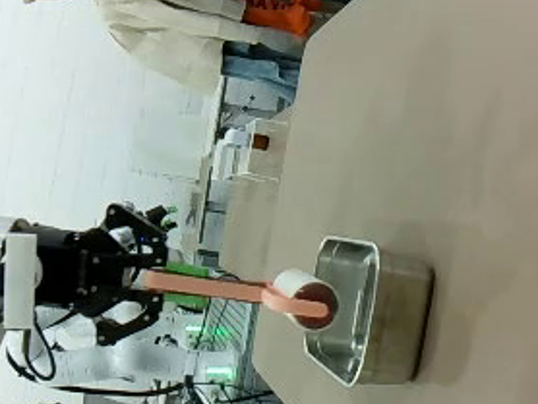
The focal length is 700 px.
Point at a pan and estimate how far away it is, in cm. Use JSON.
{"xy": [380, 310], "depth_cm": 56.2}
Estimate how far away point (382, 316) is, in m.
0.56
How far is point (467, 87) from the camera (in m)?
0.59
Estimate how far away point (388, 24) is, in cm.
81.0
